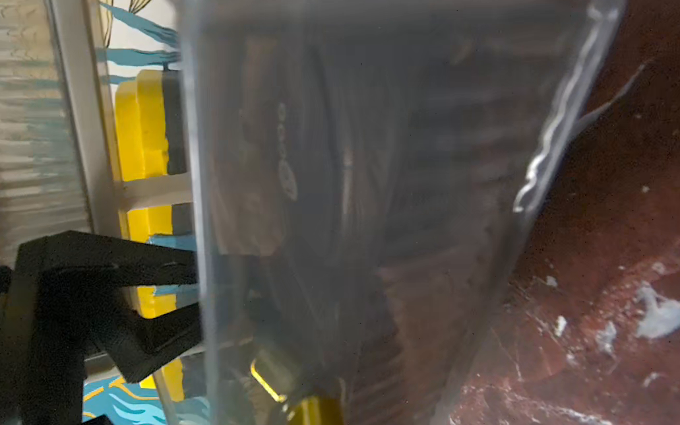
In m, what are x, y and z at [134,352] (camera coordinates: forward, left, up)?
(0.166, 0.080, -0.051)

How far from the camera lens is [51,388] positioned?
4.83 inches

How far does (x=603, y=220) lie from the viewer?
0.15 meters

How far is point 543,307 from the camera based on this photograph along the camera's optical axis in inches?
6.90

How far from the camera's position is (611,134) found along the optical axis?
5.77 inches

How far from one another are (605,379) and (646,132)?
7.5 cm

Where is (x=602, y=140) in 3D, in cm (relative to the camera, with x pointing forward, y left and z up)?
(15.0, -8.4, 2.1)

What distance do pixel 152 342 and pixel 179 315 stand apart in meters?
0.01

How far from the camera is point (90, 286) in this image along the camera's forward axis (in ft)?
0.48

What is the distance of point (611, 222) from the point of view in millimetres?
148

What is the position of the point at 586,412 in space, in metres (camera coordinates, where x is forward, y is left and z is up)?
(0.160, -0.086, -0.065)

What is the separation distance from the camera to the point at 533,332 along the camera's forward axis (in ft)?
0.59

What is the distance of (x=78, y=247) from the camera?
147 millimetres

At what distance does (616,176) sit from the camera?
5.73 inches
